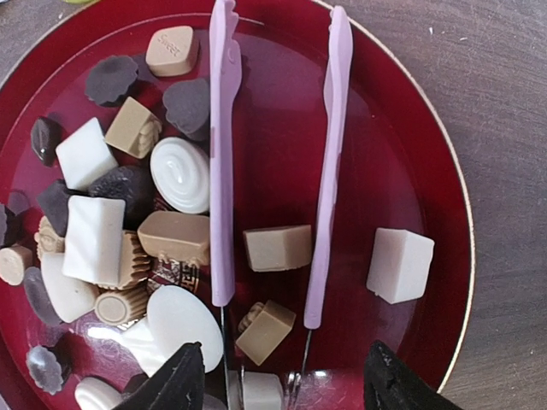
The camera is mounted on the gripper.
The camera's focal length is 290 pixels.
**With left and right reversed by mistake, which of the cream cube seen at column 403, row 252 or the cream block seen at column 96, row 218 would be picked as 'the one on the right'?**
The cream block

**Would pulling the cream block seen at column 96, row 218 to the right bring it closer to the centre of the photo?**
Yes

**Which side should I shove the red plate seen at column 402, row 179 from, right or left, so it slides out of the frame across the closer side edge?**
Left

